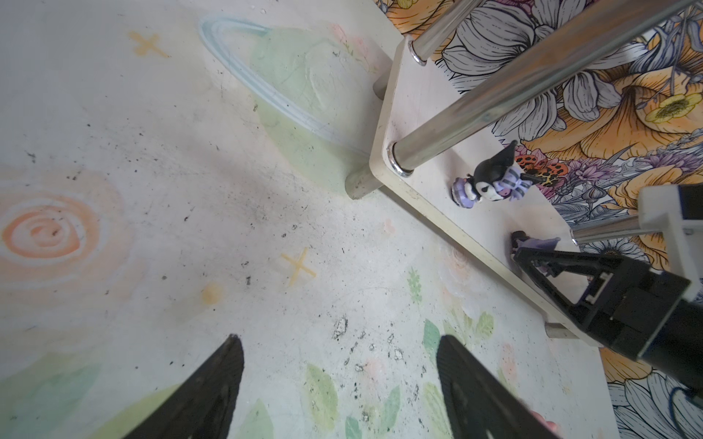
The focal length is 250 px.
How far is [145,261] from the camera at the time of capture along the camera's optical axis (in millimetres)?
142

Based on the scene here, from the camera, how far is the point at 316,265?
0.206 metres

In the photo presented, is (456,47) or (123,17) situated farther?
(456,47)

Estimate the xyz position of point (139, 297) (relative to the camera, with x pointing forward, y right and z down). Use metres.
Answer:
(0.136, -0.112, 0.045)

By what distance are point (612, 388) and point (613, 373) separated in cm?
3.2

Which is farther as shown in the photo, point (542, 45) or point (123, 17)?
point (123, 17)

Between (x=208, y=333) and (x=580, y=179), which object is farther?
(x=580, y=179)

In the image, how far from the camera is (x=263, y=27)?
24.7 cm

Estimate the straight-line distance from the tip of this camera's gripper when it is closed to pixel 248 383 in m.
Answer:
0.098

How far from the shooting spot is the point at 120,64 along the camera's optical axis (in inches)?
6.43

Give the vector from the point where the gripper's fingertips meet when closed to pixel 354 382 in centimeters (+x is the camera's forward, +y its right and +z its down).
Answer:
(10.3, 1.1, 7.7)

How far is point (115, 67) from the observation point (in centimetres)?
16.1

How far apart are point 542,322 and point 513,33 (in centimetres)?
47.9

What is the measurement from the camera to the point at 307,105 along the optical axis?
9.90 inches

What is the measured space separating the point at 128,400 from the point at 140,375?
0.010 metres

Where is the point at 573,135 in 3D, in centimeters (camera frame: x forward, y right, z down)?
(54.9, 51.5, -15.7)

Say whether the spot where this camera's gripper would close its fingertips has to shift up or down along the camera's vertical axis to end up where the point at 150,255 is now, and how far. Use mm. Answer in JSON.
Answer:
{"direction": "up", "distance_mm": 27}

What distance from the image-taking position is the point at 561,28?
0.392 feet

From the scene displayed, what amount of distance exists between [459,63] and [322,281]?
1.646 ft

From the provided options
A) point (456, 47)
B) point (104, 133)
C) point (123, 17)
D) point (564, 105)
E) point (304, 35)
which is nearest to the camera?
point (104, 133)

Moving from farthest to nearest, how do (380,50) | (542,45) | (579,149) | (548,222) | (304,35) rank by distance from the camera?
(579,149)
(548,222)
(380,50)
(304,35)
(542,45)

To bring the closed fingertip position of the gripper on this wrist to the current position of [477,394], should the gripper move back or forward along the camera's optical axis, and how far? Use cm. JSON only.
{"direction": "back", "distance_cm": 2.3}

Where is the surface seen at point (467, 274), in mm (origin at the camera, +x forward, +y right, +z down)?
(337, 171, 81)

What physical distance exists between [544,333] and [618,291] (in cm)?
29.9

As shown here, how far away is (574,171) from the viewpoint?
0.622 meters

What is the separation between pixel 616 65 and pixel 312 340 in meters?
0.651

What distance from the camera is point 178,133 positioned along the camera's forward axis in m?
0.173
